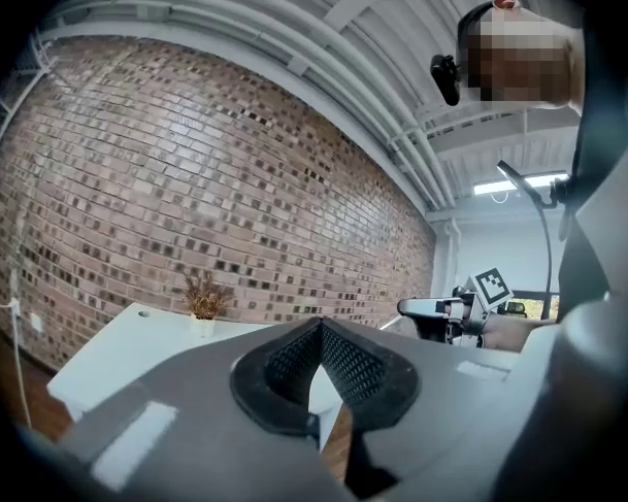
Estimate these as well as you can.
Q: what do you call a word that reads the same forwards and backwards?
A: a palindrome
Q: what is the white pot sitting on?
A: the white pot is sitting on a white table.
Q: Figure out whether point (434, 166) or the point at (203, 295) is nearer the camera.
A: The point at (203, 295)
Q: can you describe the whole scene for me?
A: a gripper with dark textured fingers points toward a white table by a brick wall, with a brownish plant in a white pot on it. on the right, a person stands close by, and there's another gripper-like device with a black and white square marker. the ceiling above is white with exposed pipes and beams.
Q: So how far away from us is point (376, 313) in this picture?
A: Roughly 4.9 ft
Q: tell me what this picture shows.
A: a wide-angle view from a gripper in a room with a brick wall, a white table and a person at the right side.
